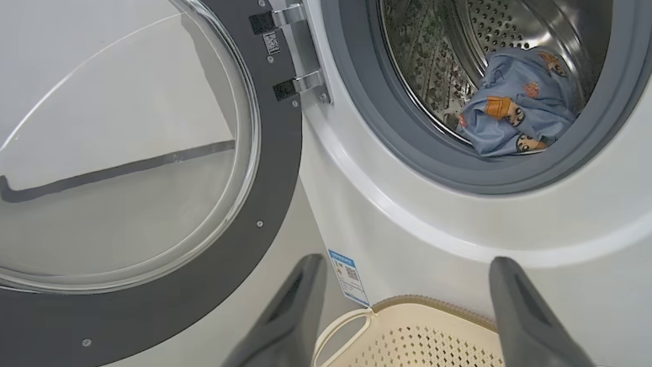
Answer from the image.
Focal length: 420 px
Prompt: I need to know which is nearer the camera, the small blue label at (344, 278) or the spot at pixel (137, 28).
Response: the spot at pixel (137, 28)

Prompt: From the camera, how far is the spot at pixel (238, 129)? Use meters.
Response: roughly 0.484 meters

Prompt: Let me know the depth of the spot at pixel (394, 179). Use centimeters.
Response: roughly 49.0 centimeters

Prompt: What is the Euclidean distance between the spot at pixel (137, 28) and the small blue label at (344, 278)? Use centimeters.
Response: roughly 45.6 centimeters

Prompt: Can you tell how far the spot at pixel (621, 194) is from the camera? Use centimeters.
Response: roughly 28.6 centimeters

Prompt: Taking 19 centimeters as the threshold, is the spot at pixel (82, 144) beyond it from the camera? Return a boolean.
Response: true

